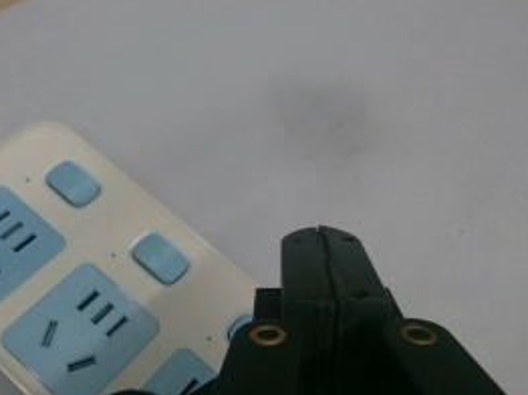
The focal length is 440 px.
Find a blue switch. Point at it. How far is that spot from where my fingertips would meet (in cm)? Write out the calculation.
Where the fingertips would meet: at (313, 265), depth ≈ 11.4 cm
Blue switch: at (73, 182), depth ≈ 15.3 cm
Forward = object depth - fingertip depth = 15.3 - 11.4 = 3.9 cm
Right of the fingertips ≈ -8.1 cm
Down from the fingertips ≈ -2.6 cm
Distance = √(forward² + right² + down²) = √(3.9² + (-8.1)² + (-2.6)²) = 9.4 cm
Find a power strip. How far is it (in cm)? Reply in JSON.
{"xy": [99, 301], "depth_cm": 13.7}
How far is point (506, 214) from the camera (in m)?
0.218
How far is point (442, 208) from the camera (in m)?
0.213
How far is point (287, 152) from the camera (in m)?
0.212
